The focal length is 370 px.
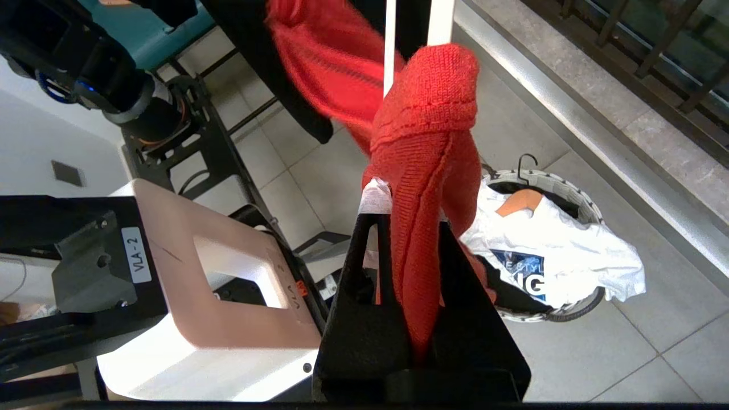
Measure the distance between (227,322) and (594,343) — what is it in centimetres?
110.7

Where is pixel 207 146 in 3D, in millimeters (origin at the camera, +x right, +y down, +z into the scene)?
(-236, -91, 550)

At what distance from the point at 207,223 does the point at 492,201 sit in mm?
742

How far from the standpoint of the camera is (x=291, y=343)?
368mm

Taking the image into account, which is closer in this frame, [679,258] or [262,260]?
[262,260]

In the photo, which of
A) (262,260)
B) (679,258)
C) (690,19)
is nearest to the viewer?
(262,260)

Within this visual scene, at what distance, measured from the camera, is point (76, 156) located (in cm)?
141.5

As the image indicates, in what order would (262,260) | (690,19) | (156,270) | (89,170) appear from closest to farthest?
(156,270) → (262,260) → (690,19) → (89,170)

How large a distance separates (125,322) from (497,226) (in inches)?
32.15

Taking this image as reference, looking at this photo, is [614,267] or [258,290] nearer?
[258,290]

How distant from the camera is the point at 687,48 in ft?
2.616

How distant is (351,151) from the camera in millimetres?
1422

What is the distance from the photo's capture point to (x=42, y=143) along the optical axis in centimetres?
130.7

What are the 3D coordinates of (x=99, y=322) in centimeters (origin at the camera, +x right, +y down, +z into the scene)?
(-14.7, 6.3, 20.2)

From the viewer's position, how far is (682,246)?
102.1 centimetres

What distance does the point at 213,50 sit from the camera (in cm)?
178.3

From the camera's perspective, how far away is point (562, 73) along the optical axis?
3.323 feet

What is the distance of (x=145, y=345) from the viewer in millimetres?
226

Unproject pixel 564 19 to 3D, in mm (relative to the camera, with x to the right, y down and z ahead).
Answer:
(545, -518, 1009)

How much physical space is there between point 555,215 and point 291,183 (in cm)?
97.0

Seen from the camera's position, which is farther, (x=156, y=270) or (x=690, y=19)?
(x=690, y=19)

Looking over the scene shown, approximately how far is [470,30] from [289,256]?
47.57 inches

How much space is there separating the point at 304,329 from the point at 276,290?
0.056m
